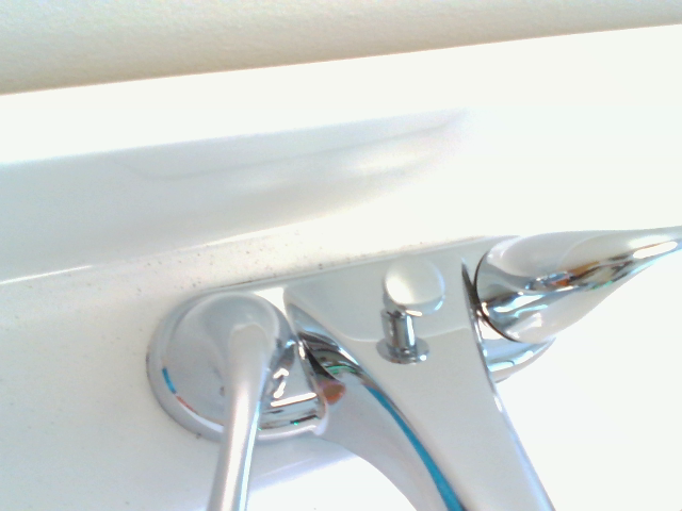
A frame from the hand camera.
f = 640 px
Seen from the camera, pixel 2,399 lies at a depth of 7.6 in.
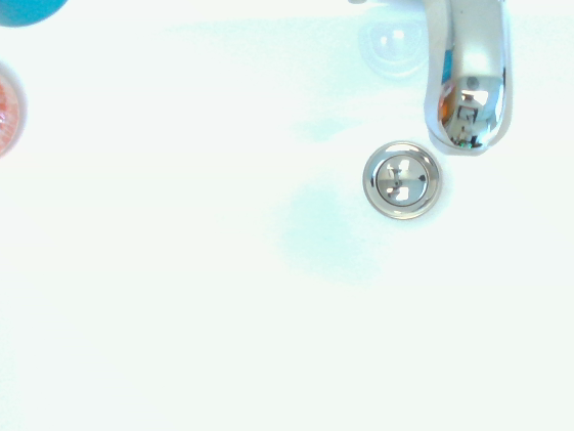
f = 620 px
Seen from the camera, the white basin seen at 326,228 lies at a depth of 19.9 in.
